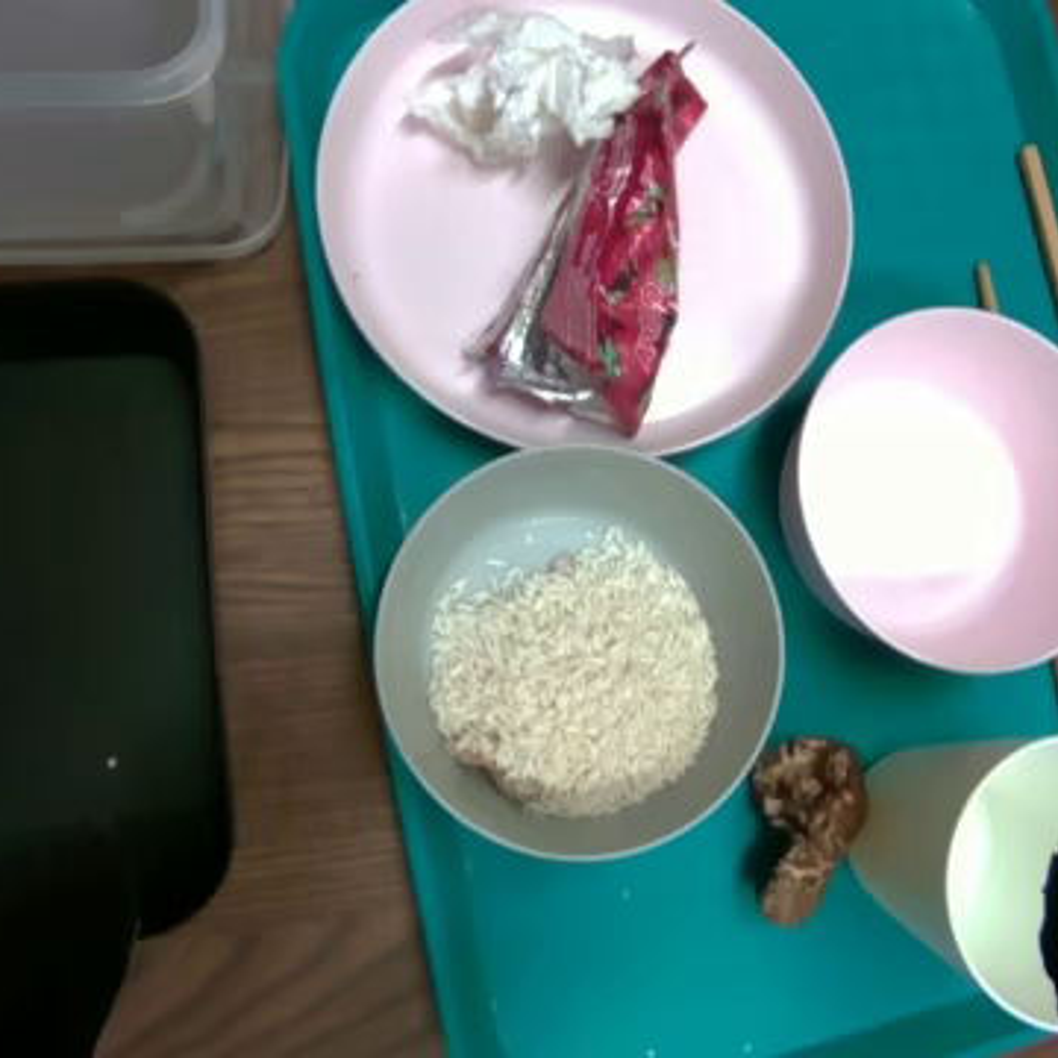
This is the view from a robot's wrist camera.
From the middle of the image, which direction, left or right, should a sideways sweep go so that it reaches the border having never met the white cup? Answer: left
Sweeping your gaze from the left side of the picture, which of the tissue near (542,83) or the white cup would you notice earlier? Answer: the tissue
